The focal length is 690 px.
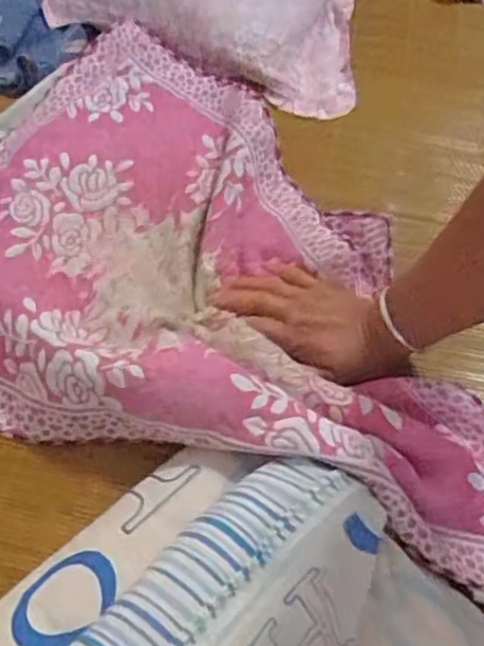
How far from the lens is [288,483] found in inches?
17.89

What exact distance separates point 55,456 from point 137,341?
10.6 centimetres

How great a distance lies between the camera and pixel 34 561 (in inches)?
19.01

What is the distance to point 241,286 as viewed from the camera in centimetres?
59.5

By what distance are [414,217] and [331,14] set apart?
28.9 cm

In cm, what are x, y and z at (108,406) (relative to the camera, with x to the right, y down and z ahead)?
(-9.6, 5.9, 49.0)

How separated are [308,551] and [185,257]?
11.15 inches

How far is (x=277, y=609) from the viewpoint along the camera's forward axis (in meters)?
0.403

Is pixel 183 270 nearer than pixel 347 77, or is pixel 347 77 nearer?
pixel 183 270

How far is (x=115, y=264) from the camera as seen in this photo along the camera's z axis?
0.576 m

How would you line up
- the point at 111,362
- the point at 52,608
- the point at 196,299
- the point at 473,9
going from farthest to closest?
the point at 473,9
the point at 196,299
the point at 111,362
the point at 52,608

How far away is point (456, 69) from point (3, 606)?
0.706 metres

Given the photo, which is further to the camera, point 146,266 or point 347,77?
point 347,77

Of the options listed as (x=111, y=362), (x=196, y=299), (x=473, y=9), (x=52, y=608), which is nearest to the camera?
(x=52, y=608)

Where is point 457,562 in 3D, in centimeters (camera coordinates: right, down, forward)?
(14.9, 16.6, 48.5)

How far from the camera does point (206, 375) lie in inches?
19.03

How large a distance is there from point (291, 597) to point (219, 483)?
3.92 inches

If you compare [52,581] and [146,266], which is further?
[146,266]

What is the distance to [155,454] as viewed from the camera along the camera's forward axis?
0.520 metres

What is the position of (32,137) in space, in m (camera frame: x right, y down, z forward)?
(-0.203, -0.180, 0.655)

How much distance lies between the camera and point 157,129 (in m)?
0.691

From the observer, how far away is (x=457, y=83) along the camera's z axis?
774 mm

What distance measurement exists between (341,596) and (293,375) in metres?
0.161
